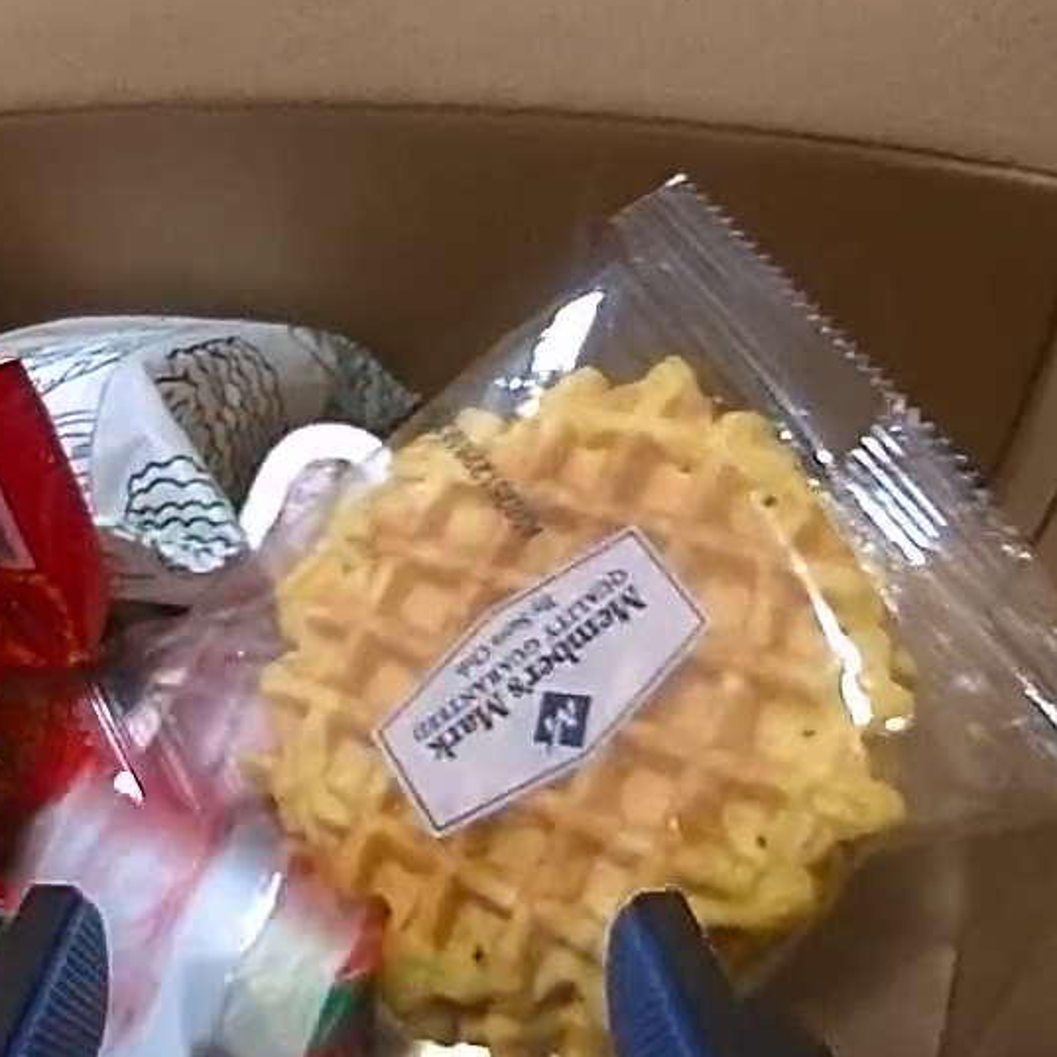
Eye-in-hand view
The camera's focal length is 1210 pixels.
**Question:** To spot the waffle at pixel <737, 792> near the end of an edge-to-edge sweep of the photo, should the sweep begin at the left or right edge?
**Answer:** left

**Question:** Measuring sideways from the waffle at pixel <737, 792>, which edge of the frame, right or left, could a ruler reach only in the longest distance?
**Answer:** left

